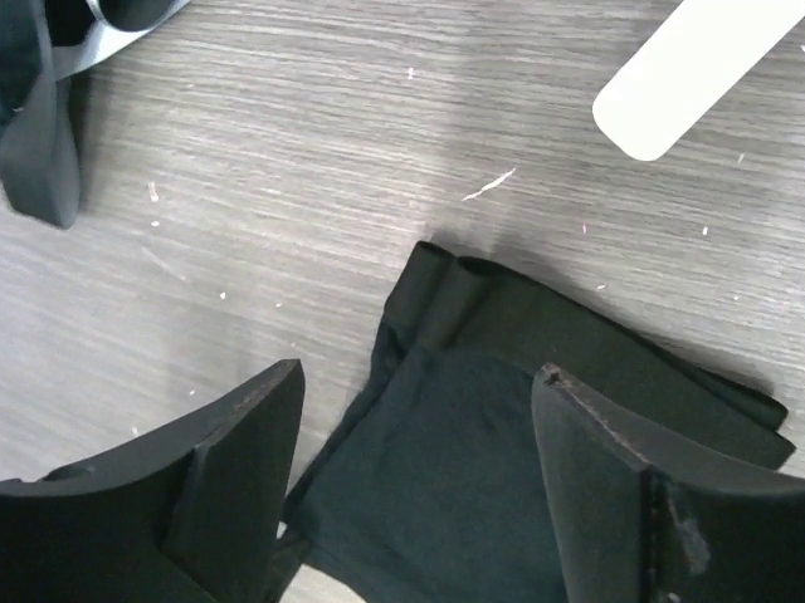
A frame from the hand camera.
fingers to the dark cloth seen at (418, 511) forward along the tool axis (cm) ... 1.6
